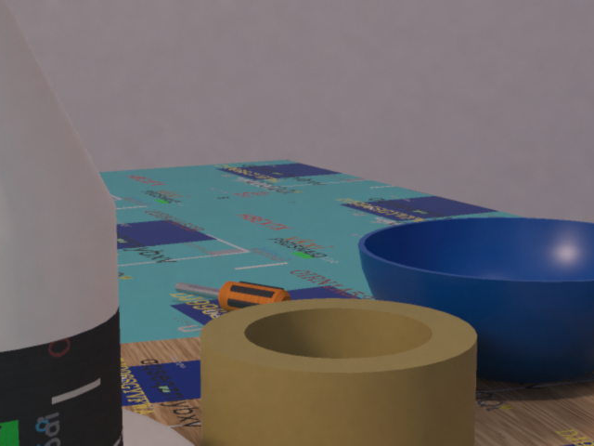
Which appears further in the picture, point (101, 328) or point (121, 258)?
point (121, 258)

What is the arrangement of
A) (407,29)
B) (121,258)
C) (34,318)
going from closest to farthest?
(34,318), (121,258), (407,29)

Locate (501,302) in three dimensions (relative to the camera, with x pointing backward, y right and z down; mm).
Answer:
(-522, 90, 35)

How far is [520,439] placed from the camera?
0.50 metres

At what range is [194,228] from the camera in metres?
0.98

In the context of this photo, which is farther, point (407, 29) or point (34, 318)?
point (407, 29)

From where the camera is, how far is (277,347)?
514 millimetres

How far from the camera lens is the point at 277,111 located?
2903 mm

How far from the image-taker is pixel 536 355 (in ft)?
1.76

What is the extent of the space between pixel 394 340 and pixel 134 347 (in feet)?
0.58

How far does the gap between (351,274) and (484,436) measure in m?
0.32

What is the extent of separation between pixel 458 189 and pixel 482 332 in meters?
2.37

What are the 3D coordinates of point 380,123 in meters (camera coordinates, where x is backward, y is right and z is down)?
(-2.877, 0.200, -0.240)

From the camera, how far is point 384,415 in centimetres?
43.4

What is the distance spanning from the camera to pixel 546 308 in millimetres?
520

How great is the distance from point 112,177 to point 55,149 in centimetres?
107.0

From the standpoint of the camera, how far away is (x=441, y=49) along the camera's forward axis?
9.280 feet
